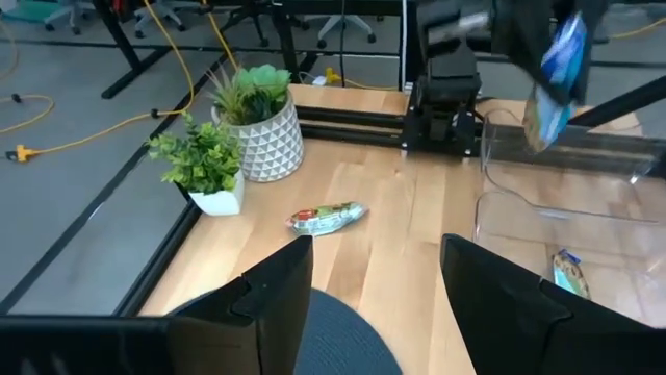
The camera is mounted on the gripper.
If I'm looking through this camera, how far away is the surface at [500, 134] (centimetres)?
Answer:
54.9 centimetres
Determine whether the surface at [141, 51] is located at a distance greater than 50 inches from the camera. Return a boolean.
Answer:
True
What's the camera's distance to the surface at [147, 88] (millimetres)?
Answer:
2621 millimetres
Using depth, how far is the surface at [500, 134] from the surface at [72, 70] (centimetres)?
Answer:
367.3 centimetres
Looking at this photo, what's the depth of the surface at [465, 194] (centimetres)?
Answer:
54.1 centimetres
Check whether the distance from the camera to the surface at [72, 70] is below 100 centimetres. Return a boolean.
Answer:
False
